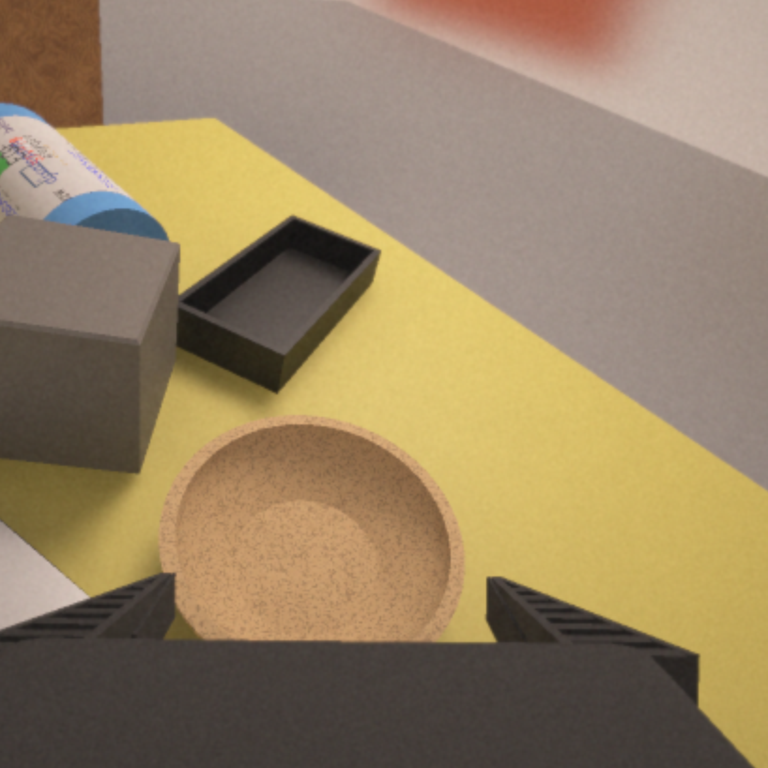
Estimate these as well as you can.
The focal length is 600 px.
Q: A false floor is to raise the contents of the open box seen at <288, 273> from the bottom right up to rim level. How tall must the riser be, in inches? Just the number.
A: 0.7
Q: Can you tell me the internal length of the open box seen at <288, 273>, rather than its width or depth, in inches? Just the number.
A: 3.9
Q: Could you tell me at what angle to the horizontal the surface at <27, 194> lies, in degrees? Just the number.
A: 43
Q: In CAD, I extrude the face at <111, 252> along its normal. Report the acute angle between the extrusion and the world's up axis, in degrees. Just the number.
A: 0
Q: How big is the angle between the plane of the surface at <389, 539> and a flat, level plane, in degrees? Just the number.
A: 34
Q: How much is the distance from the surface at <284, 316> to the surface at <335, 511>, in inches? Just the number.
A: 4.2
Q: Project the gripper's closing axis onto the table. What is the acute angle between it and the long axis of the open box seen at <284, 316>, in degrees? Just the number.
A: 66
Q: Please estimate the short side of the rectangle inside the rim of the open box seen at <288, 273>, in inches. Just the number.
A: 1.8
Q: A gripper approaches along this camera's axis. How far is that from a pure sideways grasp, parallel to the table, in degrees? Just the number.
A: 40
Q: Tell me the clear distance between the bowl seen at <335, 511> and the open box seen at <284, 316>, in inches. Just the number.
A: 1.3
